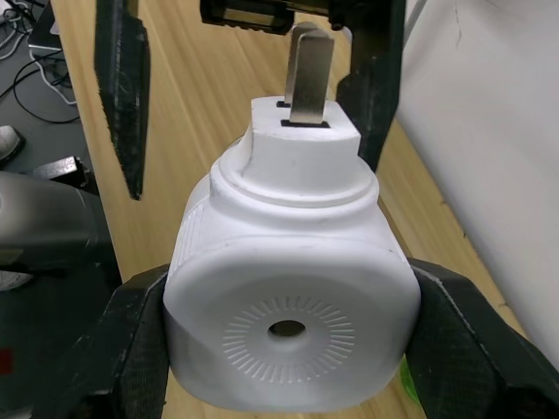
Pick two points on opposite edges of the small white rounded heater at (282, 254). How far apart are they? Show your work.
Real size ≈ 4.8 cm
Edge pixels: (174, 252), (404, 257)
Size in pixels = √((404 - 174)² + (257 - 252)²) = 230 px
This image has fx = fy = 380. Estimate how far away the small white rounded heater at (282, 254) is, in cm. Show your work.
Depth = focal length × real size / size in pixels = 380 × 4.8 / 230 = 7.9 cm
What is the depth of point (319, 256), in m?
0.071
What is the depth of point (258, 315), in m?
0.081
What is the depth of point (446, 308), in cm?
7.1
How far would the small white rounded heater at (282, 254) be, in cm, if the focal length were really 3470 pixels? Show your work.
Depth = focal length × real size / size in pixels = 3470 × 4.8 / 230 = 72.4 cm
